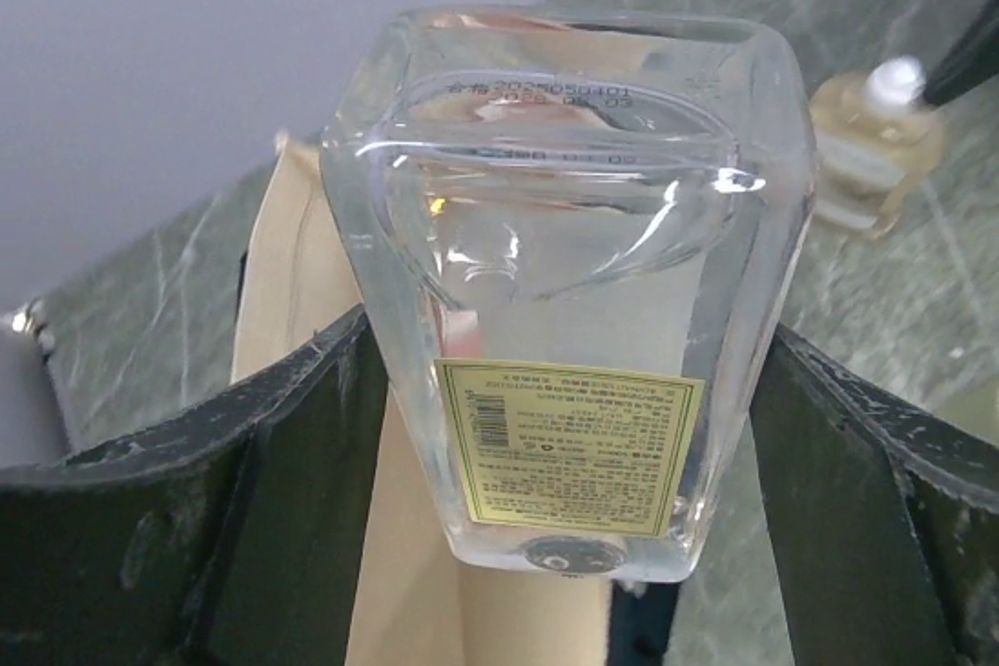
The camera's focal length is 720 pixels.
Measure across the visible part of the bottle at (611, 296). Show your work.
Real size: about 6.3 cm
Opposite edges: (360, 283), (779, 305)
Size in pixels = sqrt((779 - 360)^2 + (305 - 283)^2) = 420 px
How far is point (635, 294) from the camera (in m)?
0.105
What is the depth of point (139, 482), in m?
0.061
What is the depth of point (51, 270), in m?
0.633
